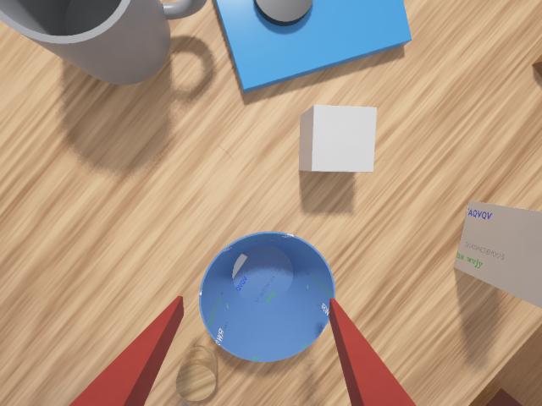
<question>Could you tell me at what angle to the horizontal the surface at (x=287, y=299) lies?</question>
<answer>About 64 degrees</answer>
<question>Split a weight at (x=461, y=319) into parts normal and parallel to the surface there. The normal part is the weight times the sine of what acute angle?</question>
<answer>About 90 degrees</answer>
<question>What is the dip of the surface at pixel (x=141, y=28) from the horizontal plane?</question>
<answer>About 90 degrees</answer>
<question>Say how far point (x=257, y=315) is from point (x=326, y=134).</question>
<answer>About 15.0 centimeters</answer>
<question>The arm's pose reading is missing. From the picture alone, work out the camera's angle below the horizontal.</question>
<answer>About 80 degrees</answer>
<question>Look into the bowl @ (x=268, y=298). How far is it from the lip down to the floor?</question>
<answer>About 4.5 centimeters</answer>
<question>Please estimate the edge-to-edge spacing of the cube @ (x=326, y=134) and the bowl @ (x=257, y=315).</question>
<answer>About 4.4 centimeters</answer>
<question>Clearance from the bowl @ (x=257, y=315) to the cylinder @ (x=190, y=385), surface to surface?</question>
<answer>About 3.8 centimeters</answer>
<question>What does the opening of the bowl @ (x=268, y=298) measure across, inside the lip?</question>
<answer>About 9.0 centimeters</answer>
